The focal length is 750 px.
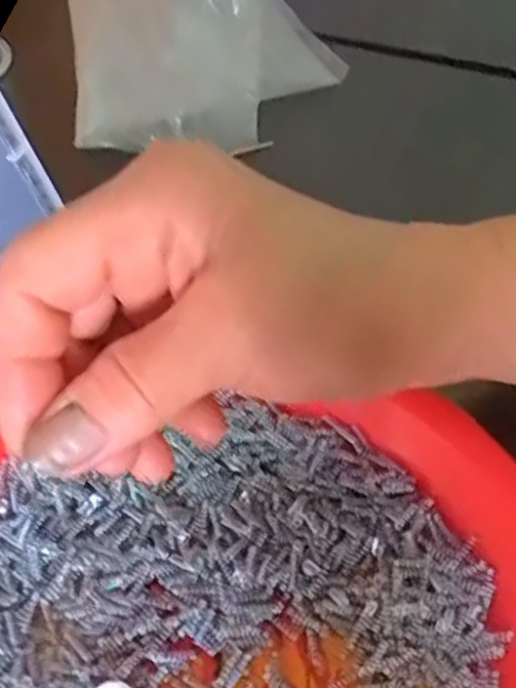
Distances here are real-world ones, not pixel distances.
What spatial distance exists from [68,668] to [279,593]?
68 millimetres

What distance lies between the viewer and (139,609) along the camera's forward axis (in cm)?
24.2

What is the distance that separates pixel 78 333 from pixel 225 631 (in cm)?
10.4

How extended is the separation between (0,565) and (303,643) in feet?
0.342

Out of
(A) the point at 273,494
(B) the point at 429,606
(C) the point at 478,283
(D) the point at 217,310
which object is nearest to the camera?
(D) the point at 217,310

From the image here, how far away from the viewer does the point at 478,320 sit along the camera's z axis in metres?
0.206

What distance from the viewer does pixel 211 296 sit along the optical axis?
175mm

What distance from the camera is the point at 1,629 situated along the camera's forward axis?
0.242 meters

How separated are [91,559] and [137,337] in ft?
0.330

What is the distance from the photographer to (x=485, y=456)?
25.2 centimetres

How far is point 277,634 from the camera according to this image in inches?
9.24

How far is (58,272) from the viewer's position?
0.185 metres

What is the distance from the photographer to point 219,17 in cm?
46.6

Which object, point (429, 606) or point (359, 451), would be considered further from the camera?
point (359, 451)

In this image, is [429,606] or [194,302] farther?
[429,606]

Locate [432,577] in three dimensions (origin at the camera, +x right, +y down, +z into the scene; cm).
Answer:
(5.6, 7.5, 23.7)

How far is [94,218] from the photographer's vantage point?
0.588ft

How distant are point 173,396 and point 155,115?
0.267m

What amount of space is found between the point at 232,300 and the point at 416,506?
0.118m

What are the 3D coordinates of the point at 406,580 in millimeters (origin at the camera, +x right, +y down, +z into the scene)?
(48, 76, 238)

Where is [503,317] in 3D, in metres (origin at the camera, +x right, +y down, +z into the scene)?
(0.070, -0.008, 0.212)

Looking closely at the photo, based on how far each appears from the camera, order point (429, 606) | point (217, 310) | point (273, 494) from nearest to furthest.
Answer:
1. point (217, 310)
2. point (429, 606)
3. point (273, 494)

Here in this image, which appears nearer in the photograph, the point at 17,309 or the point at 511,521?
the point at 17,309
